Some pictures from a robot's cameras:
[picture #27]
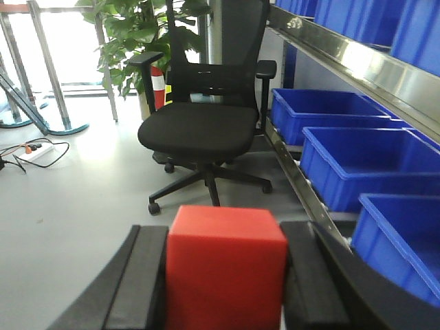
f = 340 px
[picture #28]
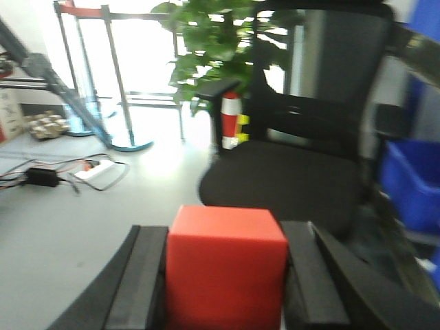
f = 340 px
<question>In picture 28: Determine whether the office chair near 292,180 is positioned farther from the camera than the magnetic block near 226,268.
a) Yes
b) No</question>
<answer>a</answer>
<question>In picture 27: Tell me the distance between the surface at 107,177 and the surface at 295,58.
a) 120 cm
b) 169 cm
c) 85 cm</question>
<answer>a</answer>
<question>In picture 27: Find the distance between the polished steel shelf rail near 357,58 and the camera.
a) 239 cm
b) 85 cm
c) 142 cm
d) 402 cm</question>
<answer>b</answer>
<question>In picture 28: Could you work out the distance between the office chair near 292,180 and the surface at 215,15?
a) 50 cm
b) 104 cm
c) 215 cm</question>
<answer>b</answer>
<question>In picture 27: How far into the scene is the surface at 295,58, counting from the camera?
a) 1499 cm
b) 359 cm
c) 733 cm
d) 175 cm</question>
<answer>d</answer>
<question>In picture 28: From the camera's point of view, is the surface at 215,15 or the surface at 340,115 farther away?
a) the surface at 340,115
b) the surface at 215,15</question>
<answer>b</answer>
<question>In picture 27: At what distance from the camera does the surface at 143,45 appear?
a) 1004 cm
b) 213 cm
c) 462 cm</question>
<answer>b</answer>
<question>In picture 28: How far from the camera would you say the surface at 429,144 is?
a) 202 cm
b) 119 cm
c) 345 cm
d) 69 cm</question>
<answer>b</answer>
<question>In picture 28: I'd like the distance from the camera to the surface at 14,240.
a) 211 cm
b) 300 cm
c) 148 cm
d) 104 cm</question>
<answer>c</answer>
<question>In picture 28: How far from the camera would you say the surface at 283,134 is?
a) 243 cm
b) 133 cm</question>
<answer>b</answer>
